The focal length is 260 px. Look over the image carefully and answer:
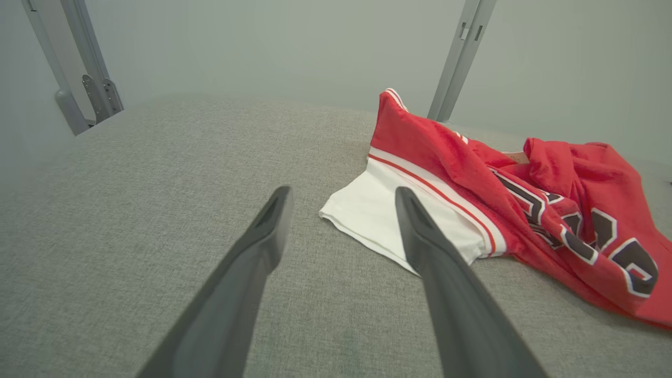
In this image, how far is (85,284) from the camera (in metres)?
0.161

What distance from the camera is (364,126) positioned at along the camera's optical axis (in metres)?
0.374

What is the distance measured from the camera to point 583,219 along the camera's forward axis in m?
0.221

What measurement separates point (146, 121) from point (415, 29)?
618 mm

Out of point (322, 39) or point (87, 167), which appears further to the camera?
point (322, 39)

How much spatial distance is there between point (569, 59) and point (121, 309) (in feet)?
3.214

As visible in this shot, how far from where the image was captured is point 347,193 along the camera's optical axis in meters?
0.241

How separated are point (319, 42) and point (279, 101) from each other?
33.3cm

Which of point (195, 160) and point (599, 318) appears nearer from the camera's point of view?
point (599, 318)

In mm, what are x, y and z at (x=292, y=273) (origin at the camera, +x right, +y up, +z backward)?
(-31, -67, -181)

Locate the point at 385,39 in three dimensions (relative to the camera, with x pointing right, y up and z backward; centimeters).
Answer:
(12.8, 35.9, -65.2)

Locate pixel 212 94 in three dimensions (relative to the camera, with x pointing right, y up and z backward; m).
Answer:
(-0.210, 0.145, -0.433)

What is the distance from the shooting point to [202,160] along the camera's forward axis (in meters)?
0.267

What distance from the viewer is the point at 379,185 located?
25.8 cm

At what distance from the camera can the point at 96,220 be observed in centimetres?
19.9

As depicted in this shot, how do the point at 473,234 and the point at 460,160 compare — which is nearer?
the point at 473,234

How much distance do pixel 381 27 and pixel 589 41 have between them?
1.749 feet

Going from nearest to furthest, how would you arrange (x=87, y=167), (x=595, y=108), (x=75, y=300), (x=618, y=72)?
(x=75, y=300) < (x=87, y=167) < (x=618, y=72) < (x=595, y=108)

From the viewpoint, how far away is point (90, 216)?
201mm

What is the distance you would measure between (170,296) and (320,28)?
67.1 centimetres

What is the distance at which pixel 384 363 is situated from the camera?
148 mm

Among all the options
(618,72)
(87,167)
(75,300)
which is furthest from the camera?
(618,72)

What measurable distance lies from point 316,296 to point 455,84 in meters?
0.731
